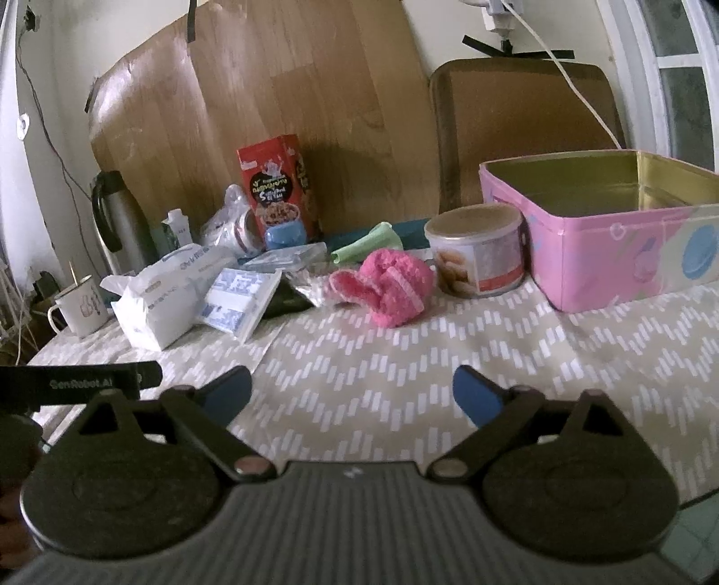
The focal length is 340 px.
1. Suppose you stand behind the camera facing the same way. Which shoulder, left or right, is the white tissue pack seen at (167, 296) farther from?
right
2. In a mirror-image copy of this picture, where would the white tissue pack seen at (167, 296) be relative to the pink fuzzy sock seen at (386, 290): right or left?
right
3. If the goal is to get the round tin seen at (476, 249) nearer the photo's vertical midline, should I tap its right or left side?
right
4. If this photo were rotated 360 degrees, which side would the flat white-and-blue pack seen at (237, 302) be on, right or left?
left
